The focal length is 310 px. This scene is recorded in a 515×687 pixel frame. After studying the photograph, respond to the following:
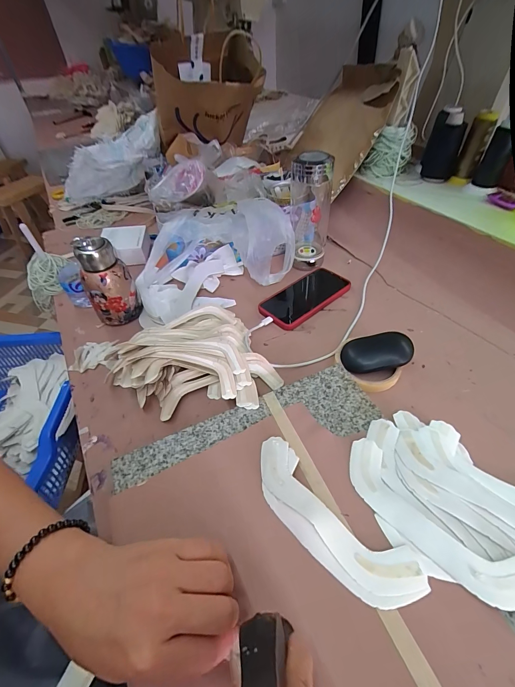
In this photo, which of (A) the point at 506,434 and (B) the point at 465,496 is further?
(A) the point at 506,434

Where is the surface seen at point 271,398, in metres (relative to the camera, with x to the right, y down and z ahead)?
(0.017, 0.068, 0.376)

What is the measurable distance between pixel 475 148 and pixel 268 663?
0.78 metres

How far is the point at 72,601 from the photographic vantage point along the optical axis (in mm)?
206

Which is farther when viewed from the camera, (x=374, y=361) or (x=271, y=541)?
(x=374, y=361)

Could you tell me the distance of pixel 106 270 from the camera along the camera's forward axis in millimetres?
451

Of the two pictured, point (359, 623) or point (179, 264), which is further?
point (179, 264)

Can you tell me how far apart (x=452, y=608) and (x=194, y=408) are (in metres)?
0.31

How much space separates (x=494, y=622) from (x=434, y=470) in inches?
4.24

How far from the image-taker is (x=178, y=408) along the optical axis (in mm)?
398

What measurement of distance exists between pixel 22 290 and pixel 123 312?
180.8 cm

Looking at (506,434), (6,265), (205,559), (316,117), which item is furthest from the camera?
(6,265)

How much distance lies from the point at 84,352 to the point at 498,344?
62.0 centimetres

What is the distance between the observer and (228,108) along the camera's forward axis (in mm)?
689

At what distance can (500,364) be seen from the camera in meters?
0.42

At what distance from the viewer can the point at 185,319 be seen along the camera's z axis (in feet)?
1.52

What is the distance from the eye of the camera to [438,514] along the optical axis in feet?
0.87

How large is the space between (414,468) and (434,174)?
0.61m

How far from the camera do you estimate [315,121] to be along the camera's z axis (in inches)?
29.30

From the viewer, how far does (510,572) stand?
0.757 ft

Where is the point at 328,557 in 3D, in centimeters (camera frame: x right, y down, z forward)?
(6.0, 17.9, 25.8)

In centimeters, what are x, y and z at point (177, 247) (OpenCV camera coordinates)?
(-15.1, -18.0, 57.7)

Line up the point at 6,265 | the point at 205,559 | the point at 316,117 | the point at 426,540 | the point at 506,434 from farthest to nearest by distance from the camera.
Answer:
the point at 6,265
the point at 316,117
the point at 506,434
the point at 426,540
the point at 205,559
